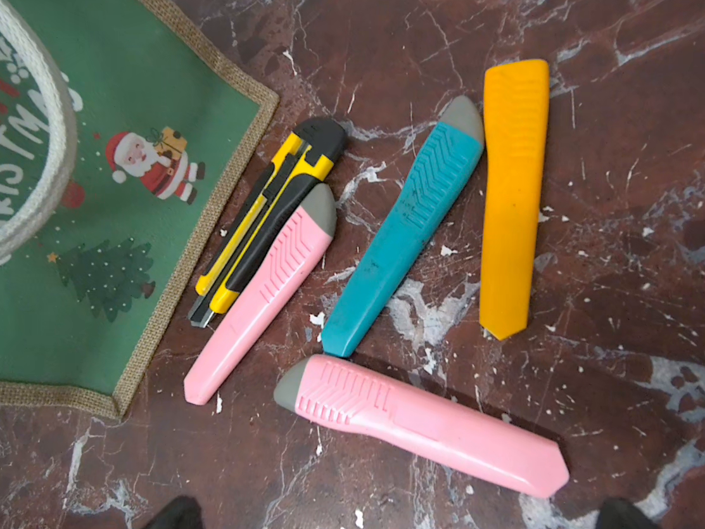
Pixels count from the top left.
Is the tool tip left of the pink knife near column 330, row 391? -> No.
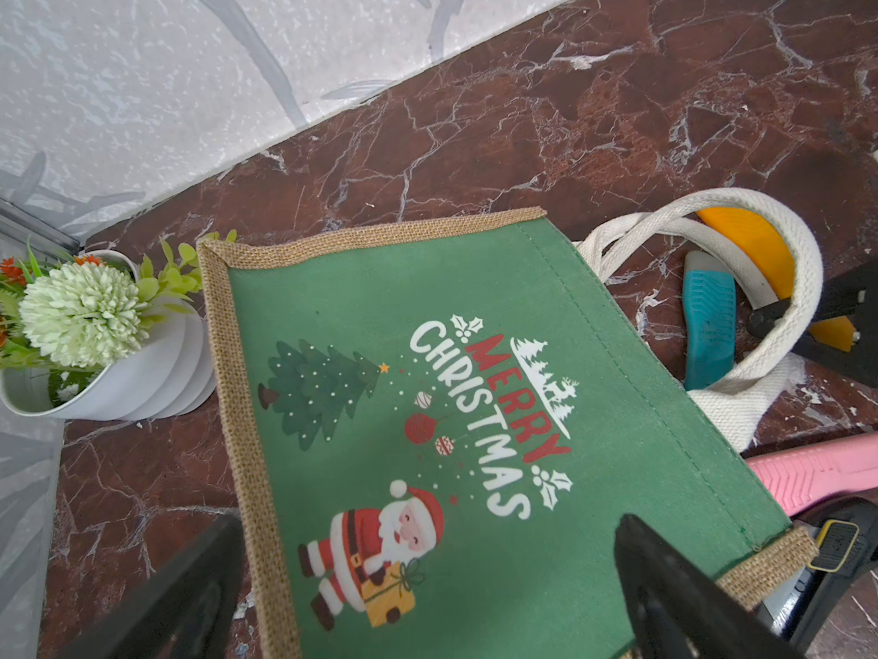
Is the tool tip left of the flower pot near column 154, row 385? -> No.
